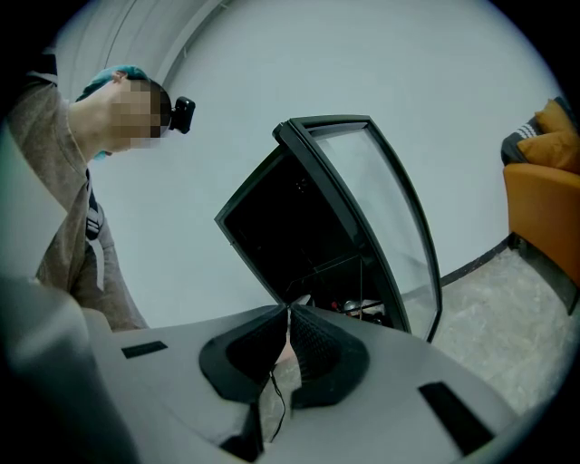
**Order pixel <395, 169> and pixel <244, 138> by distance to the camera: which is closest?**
pixel <395, 169>

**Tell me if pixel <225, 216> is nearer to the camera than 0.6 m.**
yes

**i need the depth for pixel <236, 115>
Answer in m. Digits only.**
0.641

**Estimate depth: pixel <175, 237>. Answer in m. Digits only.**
0.819

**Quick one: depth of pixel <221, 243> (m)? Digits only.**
0.949

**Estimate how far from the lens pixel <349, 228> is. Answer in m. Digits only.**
0.227

